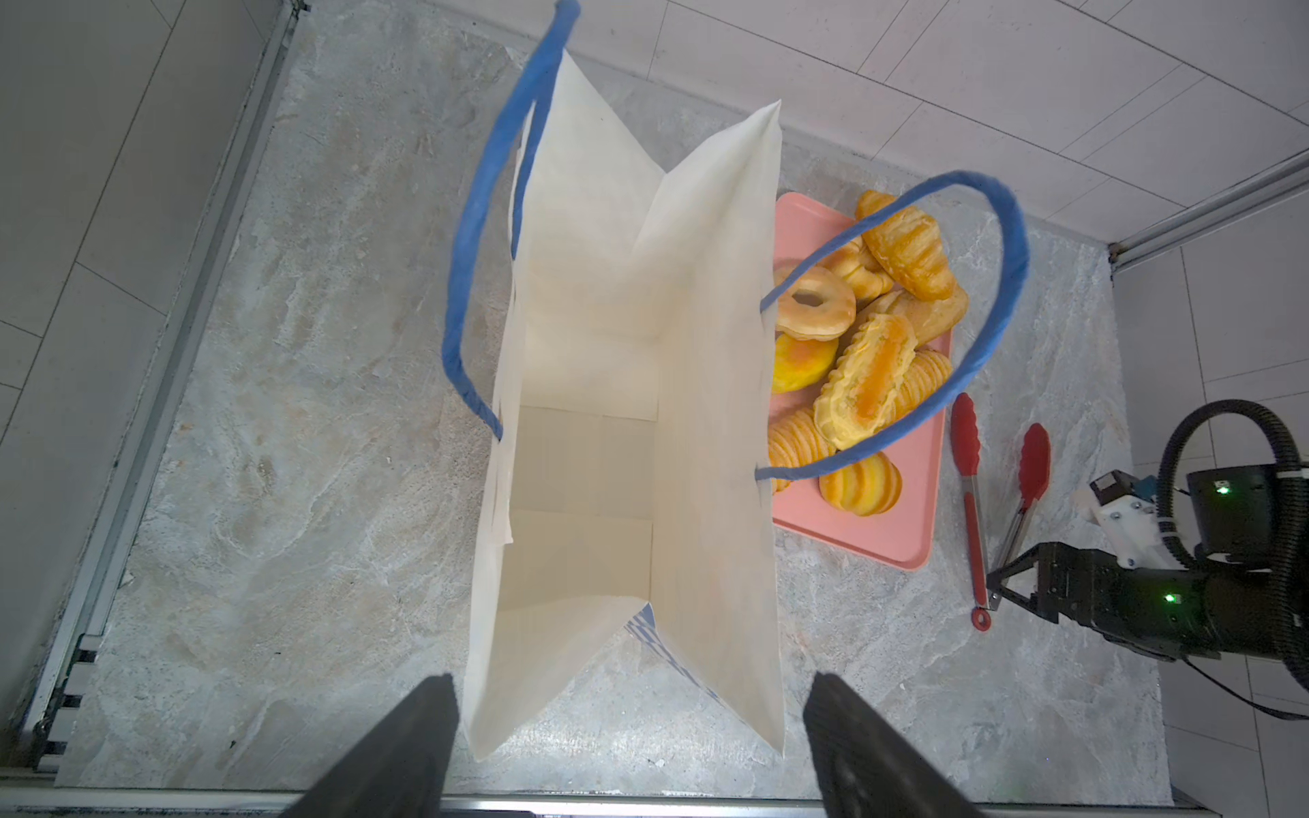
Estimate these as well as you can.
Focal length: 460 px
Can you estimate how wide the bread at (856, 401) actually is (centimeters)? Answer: 6.6 cm
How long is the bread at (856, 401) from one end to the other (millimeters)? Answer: 148 mm
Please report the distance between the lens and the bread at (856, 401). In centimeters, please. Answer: 45.9 cm
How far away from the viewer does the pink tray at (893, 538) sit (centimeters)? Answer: 50.9 cm
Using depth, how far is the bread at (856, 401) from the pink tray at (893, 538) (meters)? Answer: 0.163 m
